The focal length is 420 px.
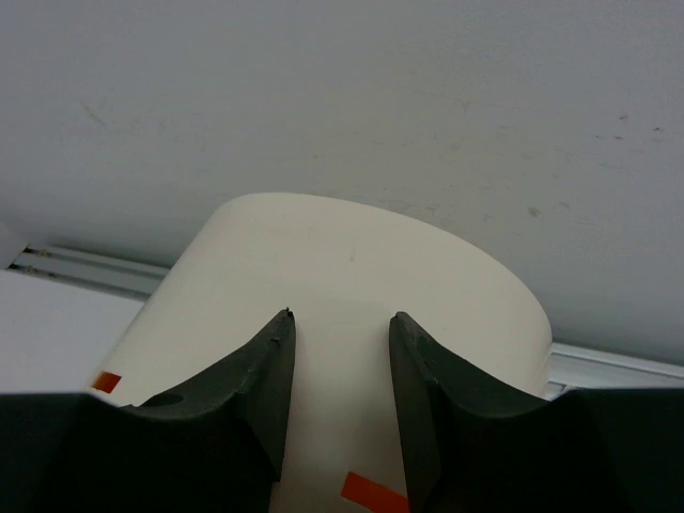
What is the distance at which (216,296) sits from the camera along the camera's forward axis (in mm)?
166

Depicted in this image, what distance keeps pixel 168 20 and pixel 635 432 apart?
1.112 feet

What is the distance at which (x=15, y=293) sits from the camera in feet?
1.79

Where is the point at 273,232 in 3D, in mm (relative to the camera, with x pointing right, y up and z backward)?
(-33, 13, -182)

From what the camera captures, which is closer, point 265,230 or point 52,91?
point 265,230

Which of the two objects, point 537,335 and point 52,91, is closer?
point 537,335

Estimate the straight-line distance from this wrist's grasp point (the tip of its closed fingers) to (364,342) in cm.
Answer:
1.1

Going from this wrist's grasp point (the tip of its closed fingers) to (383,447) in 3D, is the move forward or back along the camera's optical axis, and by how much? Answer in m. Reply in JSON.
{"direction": "back", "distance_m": 0.019}

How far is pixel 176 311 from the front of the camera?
0.17m

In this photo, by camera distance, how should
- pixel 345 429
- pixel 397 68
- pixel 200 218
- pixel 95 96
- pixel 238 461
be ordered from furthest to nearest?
1. pixel 200 218
2. pixel 95 96
3. pixel 397 68
4. pixel 345 429
5. pixel 238 461

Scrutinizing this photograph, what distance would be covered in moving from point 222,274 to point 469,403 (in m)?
0.13

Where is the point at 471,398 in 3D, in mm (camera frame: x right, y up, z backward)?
(22, -24, -74)

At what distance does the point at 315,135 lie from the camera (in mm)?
319

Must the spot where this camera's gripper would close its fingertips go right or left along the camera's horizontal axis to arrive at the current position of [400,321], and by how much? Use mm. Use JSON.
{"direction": "right", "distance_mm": 19}

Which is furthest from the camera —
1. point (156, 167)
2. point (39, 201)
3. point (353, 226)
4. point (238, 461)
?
point (39, 201)

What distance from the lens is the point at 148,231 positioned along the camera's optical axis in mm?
509

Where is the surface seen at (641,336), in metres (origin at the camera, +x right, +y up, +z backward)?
(0.261, -0.067, -0.371)

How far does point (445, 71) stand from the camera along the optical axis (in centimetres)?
25.1

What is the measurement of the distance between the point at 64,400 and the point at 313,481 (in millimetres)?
105

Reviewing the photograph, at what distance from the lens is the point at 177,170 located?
40.4 centimetres

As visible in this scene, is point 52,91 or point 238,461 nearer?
point 238,461

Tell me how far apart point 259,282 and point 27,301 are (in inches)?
20.86

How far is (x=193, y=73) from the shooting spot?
1.019 ft

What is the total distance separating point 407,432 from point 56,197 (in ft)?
1.89

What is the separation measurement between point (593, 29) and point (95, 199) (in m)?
0.51

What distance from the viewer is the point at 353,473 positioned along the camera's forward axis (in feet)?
0.41

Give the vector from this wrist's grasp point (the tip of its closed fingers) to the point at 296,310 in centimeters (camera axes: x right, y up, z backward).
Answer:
(-1.7, 0.4, -0.7)
